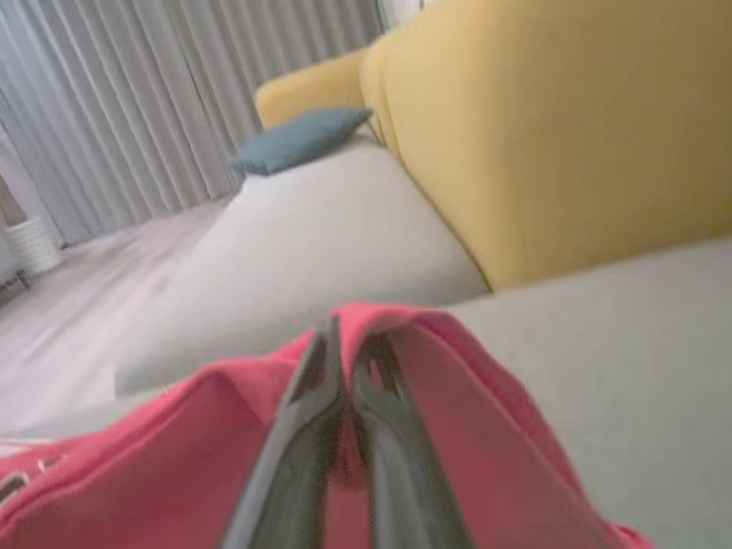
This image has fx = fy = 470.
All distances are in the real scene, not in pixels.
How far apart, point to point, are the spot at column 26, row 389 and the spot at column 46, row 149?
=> 2837mm
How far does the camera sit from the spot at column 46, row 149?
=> 3564mm
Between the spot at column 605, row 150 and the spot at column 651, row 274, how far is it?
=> 151mm
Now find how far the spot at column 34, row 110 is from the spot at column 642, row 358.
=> 4350mm
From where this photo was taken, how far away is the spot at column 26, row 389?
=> 1485mm
